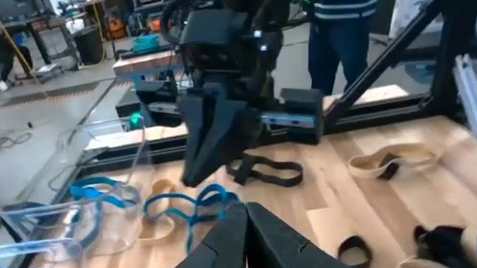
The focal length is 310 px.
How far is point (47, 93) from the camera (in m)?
4.607
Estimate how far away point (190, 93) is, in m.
0.288
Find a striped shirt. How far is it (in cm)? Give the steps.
Pixel: (357, 5)
Opposite edges: (315, 3), (376, 3)
Apparent size = 376 - 315 = 61 px
Actual size ~ 25.5 cm
Depth = focal length * actual size / apparent size = 310 * 25.5 / 61 = 129.6 cm
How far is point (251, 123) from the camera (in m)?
0.272
